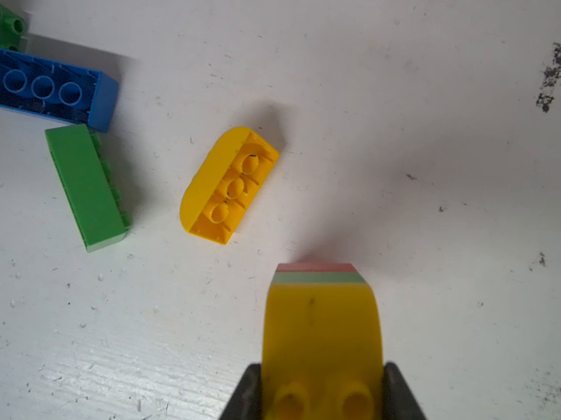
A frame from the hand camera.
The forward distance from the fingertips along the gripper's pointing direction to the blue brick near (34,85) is 13.6cm.
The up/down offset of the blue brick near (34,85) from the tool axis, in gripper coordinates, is 5.2cm up.
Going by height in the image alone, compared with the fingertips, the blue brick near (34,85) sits higher.
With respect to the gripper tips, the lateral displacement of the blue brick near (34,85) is 16.9cm left.
